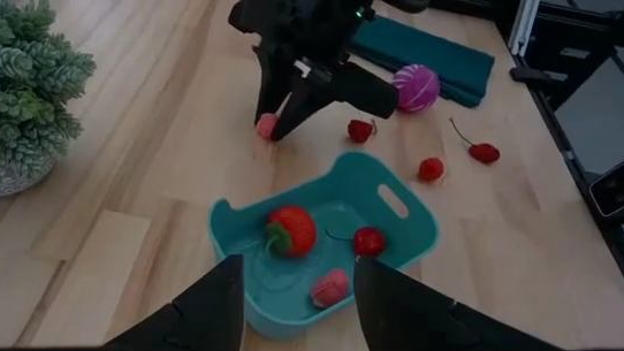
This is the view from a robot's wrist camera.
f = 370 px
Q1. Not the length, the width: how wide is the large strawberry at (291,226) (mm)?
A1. 37 millimeters

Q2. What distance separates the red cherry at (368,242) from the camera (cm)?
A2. 30.0 centimeters

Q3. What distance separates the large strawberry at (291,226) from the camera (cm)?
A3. 28.2 centimeters

